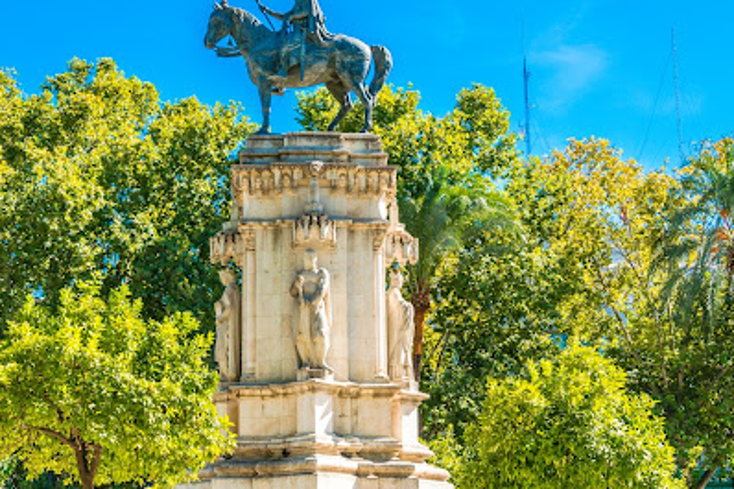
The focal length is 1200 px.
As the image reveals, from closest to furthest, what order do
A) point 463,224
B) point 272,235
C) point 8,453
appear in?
point 8,453 < point 272,235 < point 463,224

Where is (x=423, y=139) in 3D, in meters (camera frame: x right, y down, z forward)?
(1.69, -3.16, 36.32)

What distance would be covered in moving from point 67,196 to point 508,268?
42.2ft

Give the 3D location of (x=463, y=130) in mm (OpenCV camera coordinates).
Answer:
(3071, -3632, 38454)

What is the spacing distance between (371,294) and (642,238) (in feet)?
67.7

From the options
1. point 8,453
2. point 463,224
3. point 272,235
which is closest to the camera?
point 8,453

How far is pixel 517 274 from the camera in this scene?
1406 inches

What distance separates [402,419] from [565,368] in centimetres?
462

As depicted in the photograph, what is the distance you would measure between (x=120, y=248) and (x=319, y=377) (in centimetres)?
1629

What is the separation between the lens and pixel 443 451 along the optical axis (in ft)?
90.6

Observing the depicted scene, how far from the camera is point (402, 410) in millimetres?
19077

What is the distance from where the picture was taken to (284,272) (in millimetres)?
19067

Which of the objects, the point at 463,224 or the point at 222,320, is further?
the point at 463,224

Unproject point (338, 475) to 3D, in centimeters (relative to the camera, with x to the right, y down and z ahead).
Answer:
(-42, 342, 1770)

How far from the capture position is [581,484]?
1419cm

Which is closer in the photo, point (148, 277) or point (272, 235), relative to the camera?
point (272, 235)

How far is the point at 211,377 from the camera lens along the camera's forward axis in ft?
47.0

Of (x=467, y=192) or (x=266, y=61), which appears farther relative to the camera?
(x=467, y=192)

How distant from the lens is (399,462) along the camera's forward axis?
18316 mm

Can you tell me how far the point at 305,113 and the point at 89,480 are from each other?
82.0ft

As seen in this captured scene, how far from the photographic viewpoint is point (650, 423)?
1575 centimetres

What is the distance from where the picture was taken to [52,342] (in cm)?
1323

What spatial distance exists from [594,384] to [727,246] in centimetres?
1974
